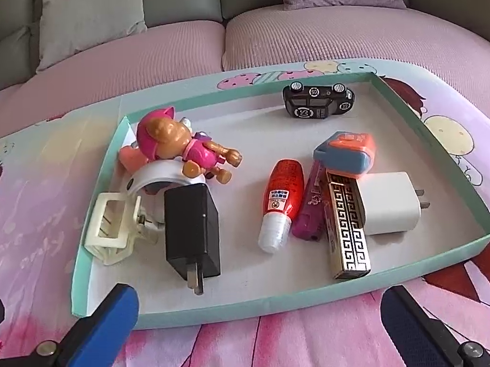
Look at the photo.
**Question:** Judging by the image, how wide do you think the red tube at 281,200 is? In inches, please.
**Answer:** Maybe 1.0 in.

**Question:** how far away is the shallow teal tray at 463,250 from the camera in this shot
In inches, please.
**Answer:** About 5.9 in.

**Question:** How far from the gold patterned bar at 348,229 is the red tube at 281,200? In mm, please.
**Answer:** That's roughly 50 mm.

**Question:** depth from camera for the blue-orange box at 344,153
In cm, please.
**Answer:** The camera is 18.6 cm from the blue-orange box at 344,153.

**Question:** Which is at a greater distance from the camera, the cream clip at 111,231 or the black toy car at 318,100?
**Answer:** It's the black toy car.

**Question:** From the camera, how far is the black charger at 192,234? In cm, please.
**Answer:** I'd say 17.0 cm.

